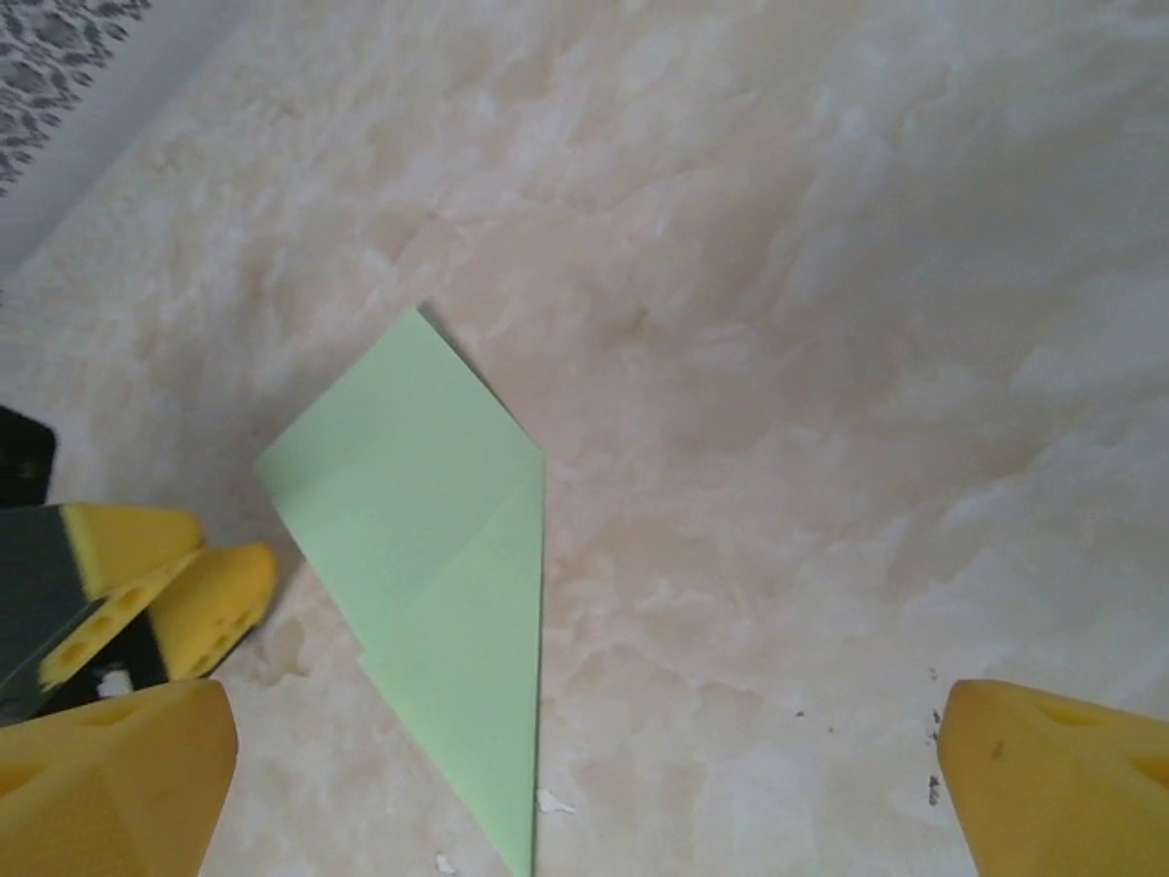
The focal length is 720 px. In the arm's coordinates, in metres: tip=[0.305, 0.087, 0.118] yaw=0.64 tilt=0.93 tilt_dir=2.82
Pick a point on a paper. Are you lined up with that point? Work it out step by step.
Paper: at (404, 483)
Where the gripper would land, going straight down: (856, 681)
Offset right in the image ≈ -0.172 m
Offset up in the image ≈ 0.073 m
Image right, in the arm's axes = (cos(yaw), sin(yaw)) = (cos(0.64), sin(0.64)) = (0.802, 0.597)
Image up, in the arm's axes = (-sin(yaw), cos(yaw)) = (-0.597, 0.802)
Move = offset right * image right + offset up * image up = -0.172 * (0.802, 0.597) + 0.073 * (-0.597, 0.802) = (-0.182, -0.044) m
Goal = tip + move = (0.305, 0.087) + (-0.182, -0.044) = (0.123, 0.043) m
Length of the move = sqrt((-0.182)^2 + (-0.044)^2) = 0.187 m
Lined up (within 0.02 m)? 0.187 >= 0.02, so no
